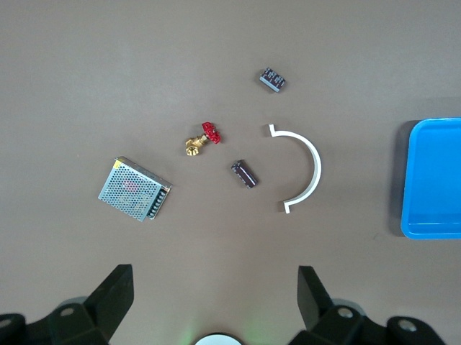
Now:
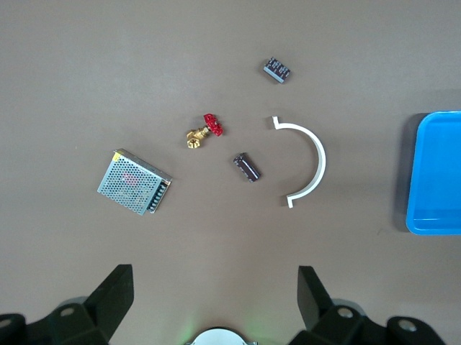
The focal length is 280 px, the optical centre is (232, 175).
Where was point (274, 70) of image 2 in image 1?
[270, 80]
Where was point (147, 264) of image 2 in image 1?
[147, 270]
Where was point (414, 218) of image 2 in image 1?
[409, 223]
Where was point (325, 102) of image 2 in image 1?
[320, 110]
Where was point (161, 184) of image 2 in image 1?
[161, 191]
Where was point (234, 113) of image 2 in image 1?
[231, 122]
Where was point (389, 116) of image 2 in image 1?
[382, 123]
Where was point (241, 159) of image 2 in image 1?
[239, 166]
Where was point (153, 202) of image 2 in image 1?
[153, 208]
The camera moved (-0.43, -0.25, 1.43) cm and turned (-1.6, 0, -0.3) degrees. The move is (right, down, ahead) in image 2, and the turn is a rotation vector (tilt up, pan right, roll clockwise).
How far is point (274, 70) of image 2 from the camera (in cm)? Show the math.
Match in image 1: (270, 80)
Lens distortion: small
Corrected for the turn = (270, 80) rotated by (1.6, 0, 0.3) degrees = (271, 71)
Disparity in x = 271 - 274 = -3 px, too small to triangulate
Depth ~ 53.4 cm
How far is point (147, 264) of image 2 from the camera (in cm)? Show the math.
Match in image 1: (147, 270)
Lens distortion: small
Corrected for the turn = (147, 270) rotated by (1.6, 0, 0.3) degrees = (147, 261)
Disparity in y = 261 - 264 = -3 px, too small to triangulate
Depth ~ 67.1 cm
